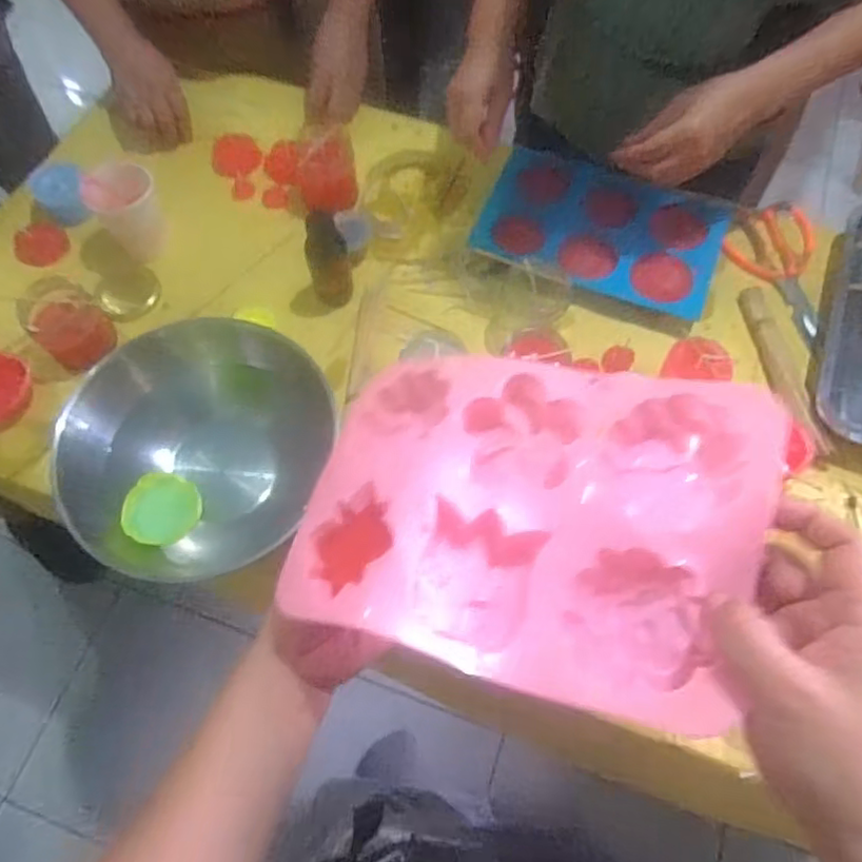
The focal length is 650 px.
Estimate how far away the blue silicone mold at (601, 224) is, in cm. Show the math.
Opposite edges: (488, 196), (716, 265)
Real span: about 26.9 cm
Span in the image = sqrt((716 - 488)^2 + (265 - 196)^2) = 238 px
Distance = focal length * real span / span in the image = 650 * 26.9 / 238 = 73.5 cm
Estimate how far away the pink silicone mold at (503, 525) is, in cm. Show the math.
Opposite edges: (316, 484), (758, 571)
Real span: about 24.0 cm
Span in the image = sqrt((758 - 316)^2 + (571 - 484)^2) = 450 px
Distance = focal length * real span / span in the image = 650 * 24.0 / 450 = 34.7 cm
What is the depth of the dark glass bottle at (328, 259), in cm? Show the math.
Opposite edges: (315, 211), (340, 307)
Real span: about 10.6 cm
Span in the image = sqrt((340 - 315)^2 + (307 - 211)^2) = 99 px
Distance = focal length * real span / span in the image = 650 * 10.6 / 99 = 69.6 cm
